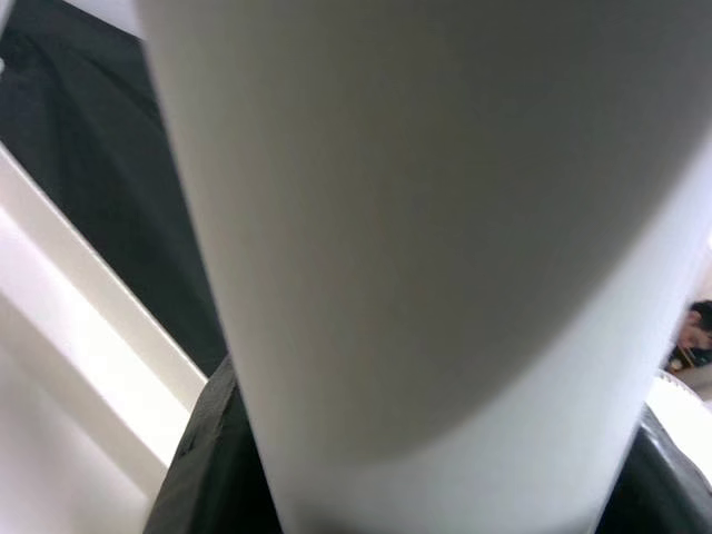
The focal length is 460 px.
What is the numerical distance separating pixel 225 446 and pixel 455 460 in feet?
0.103

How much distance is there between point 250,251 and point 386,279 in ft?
0.053

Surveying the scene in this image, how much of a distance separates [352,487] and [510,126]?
4.8 centimetres

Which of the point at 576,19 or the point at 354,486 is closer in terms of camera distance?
the point at 576,19

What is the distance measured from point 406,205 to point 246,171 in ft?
0.056

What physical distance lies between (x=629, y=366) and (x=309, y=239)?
0.042 metres

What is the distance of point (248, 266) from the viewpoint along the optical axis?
2.06 inches

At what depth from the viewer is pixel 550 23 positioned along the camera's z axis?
0.124 feet

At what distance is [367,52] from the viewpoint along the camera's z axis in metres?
0.040

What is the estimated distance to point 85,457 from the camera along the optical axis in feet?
0.698

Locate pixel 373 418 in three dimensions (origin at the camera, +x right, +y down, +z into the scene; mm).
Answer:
(1, 18, 54)

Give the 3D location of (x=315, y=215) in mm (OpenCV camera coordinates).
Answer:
(-5, -5, 45)

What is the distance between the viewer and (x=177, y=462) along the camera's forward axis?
0.063m

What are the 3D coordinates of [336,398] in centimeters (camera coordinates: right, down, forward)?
(-0.3, 1.6, 5.4)

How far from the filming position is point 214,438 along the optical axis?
0.063 metres

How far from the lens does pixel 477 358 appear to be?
1.94 inches

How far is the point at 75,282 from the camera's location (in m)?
0.250

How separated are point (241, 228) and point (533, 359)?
36 millimetres

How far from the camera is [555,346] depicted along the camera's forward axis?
0.050 m
